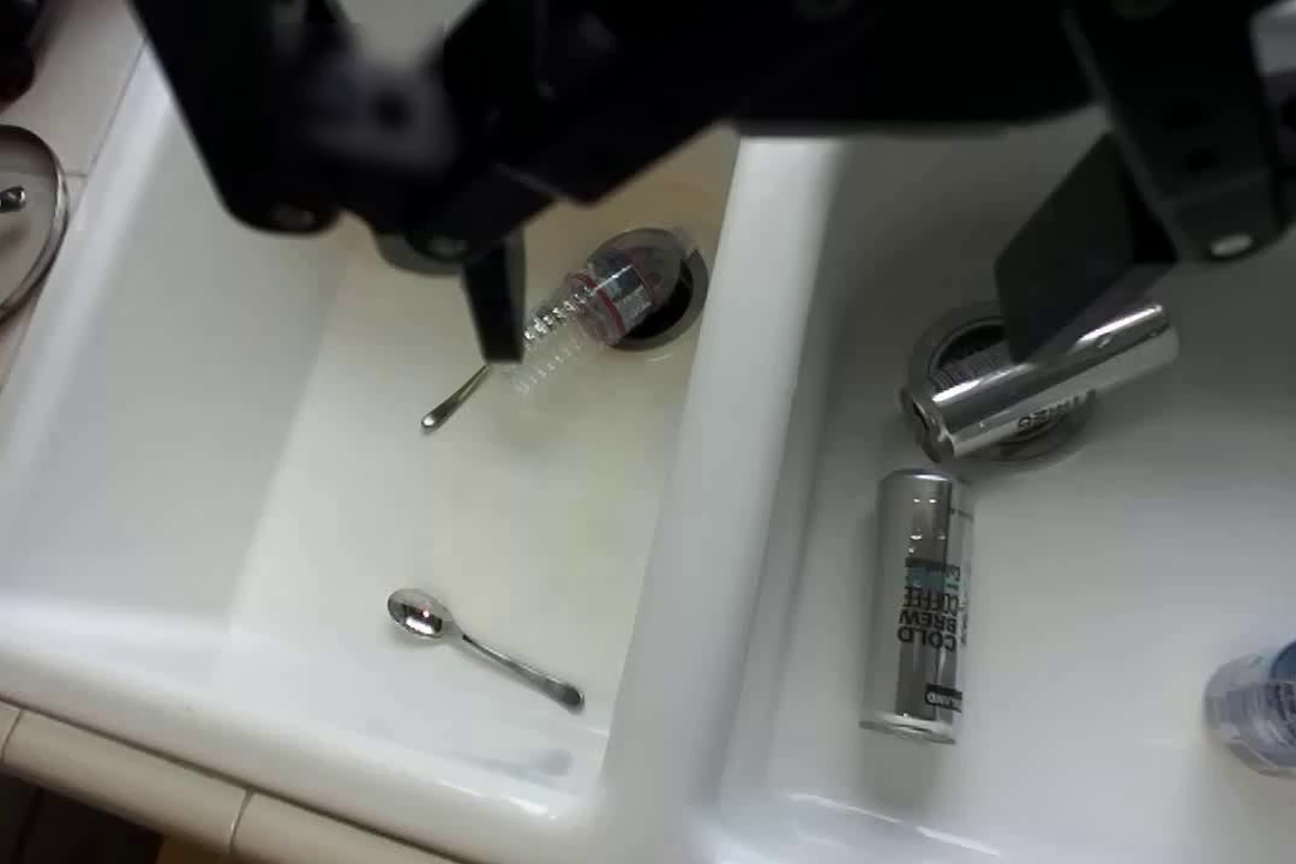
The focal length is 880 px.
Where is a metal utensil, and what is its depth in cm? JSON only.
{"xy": [456, 400], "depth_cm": 41.7}
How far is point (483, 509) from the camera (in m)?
0.406
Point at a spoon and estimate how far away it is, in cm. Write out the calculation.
Position in the image: (419, 613)
Endpoints: (390, 596), (580, 710)
Span in the image = √((580 - 390)² + (710 - 596)²) = 222 px
Physical span ≈ 10.1 cm
Depth = focal length × physical span / span in the image = 880 × 10.1 / 222 = 40.0 cm
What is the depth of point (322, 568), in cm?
41.8
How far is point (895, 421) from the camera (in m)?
0.359
